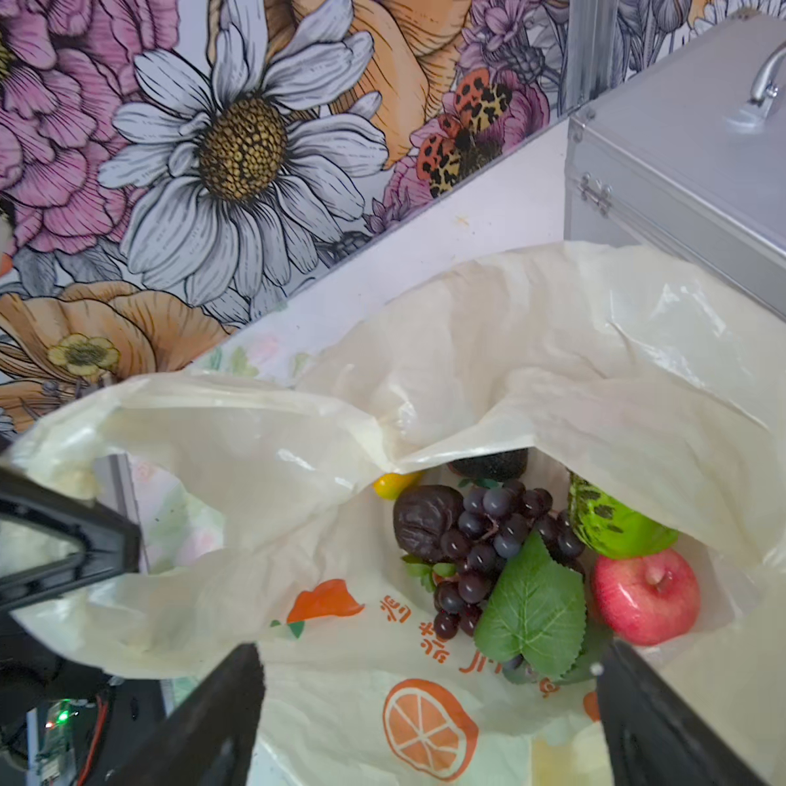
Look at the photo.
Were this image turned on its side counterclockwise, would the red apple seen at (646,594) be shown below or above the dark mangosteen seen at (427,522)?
above
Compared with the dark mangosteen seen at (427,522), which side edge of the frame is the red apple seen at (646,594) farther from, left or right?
left
